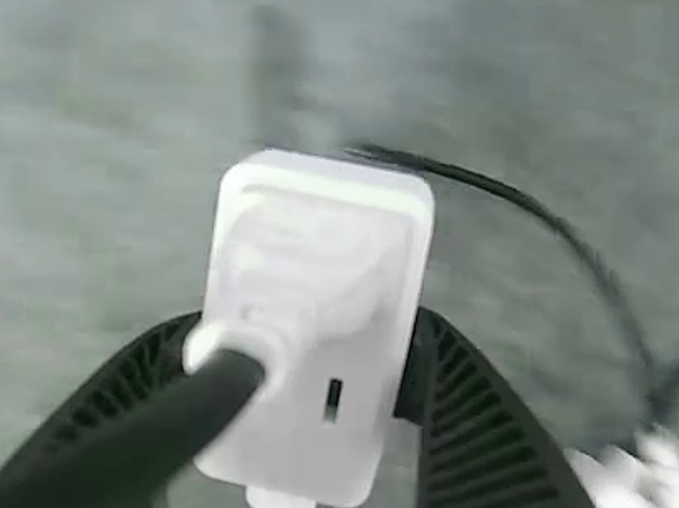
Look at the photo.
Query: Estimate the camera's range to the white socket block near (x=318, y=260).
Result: 110 millimetres
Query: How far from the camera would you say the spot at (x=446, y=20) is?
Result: 190 millimetres
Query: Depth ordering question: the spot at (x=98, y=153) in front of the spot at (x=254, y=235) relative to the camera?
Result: no
